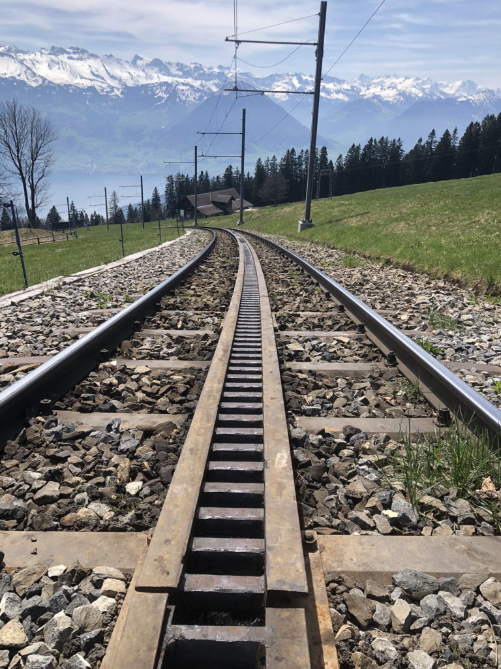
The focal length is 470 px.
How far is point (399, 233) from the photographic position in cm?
1577

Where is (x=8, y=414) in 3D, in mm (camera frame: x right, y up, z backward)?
(-1410, -463, -2746)

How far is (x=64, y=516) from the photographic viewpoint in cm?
207

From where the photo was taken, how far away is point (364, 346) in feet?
15.5

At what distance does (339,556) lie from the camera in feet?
5.98

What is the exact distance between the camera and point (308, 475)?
2.41m

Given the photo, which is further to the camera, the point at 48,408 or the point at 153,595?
the point at 48,408

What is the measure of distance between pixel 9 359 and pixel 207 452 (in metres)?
2.61

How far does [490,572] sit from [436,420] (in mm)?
1378

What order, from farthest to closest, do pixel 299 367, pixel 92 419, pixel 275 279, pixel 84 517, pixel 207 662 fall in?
pixel 275 279
pixel 299 367
pixel 92 419
pixel 84 517
pixel 207 662

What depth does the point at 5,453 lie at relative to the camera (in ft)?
8.49

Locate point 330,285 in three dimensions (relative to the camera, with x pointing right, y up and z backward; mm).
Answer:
(1230, 753, -7266)

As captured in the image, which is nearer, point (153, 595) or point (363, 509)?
point (153, 595)

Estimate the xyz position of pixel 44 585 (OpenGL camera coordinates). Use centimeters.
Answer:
(-72, -88, -165)

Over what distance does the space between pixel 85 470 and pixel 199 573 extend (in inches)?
38.7

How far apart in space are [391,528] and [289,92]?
2185cm

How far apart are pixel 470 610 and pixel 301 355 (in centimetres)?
297

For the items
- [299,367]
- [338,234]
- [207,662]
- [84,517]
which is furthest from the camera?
[338,234]

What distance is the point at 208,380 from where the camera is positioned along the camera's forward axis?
334 centimetres

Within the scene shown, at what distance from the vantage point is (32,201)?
206 ft

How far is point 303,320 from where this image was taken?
5840 mm

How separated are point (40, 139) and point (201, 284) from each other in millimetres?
65758

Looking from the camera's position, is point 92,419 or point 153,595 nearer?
point 153,595
